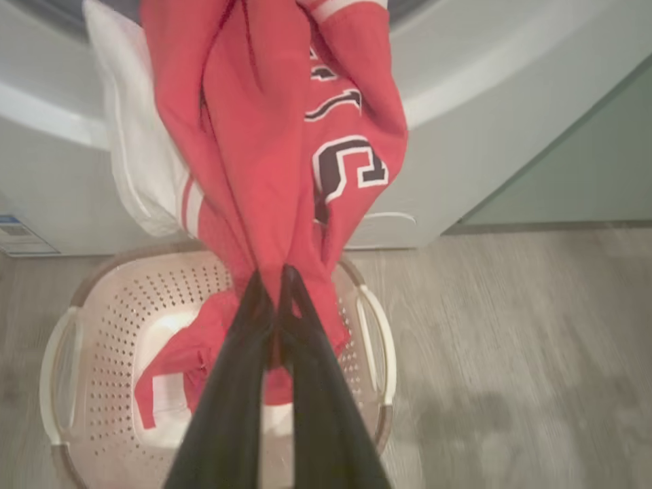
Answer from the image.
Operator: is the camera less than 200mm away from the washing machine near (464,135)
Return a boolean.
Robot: False
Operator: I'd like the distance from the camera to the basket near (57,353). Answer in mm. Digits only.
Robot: 274
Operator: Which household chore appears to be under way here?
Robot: Moving laundry
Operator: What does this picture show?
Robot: A dark gripper holds red and white clothing between the front of a washing machine and a pale laundry basket on a wood-look floor.
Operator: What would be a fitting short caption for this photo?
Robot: Gripper handling red laundry
